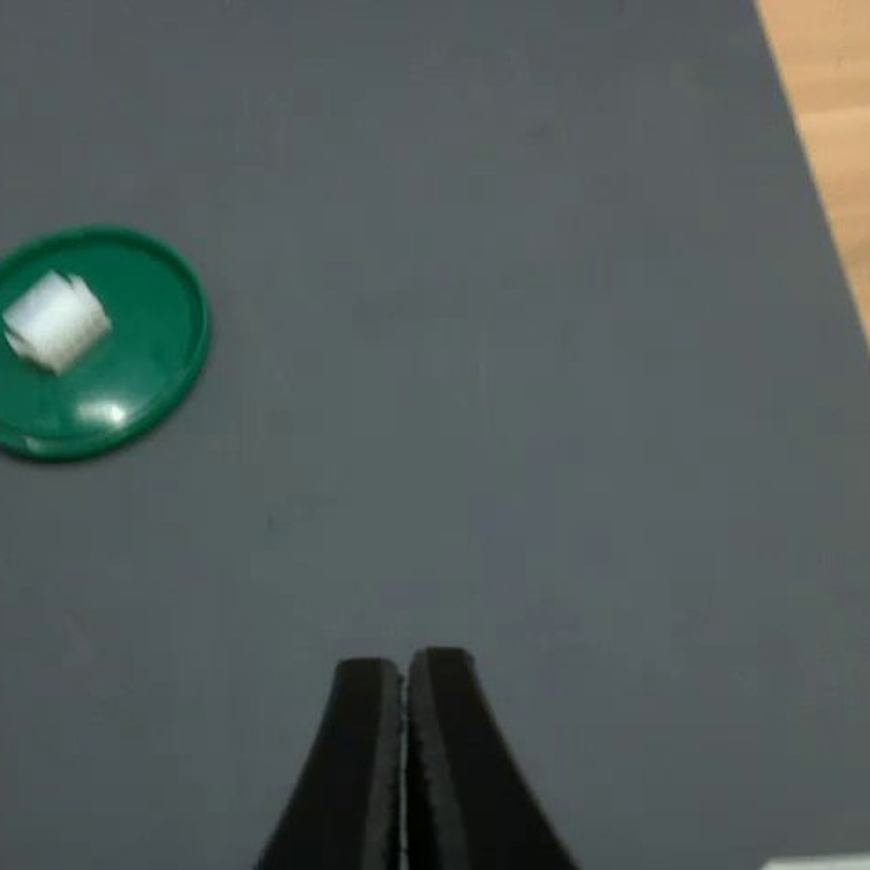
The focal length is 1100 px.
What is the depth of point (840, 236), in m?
0.358
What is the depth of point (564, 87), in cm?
40.2
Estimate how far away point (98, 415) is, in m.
0.356
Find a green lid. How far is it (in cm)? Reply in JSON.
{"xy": [80, 412], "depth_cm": 35.7}
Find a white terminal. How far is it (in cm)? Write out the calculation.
Pixel: (55, 321)
Edges: (20, 355), (89, 291)
Span in the image = sqrt((89 - 20)^2 + (355 - 291)^2) = 94 px
Real span ≈ 3.1 cm
Distance = focal length * real span / span in the image = 1100 * 3.1 / 94 = 36.3 cm
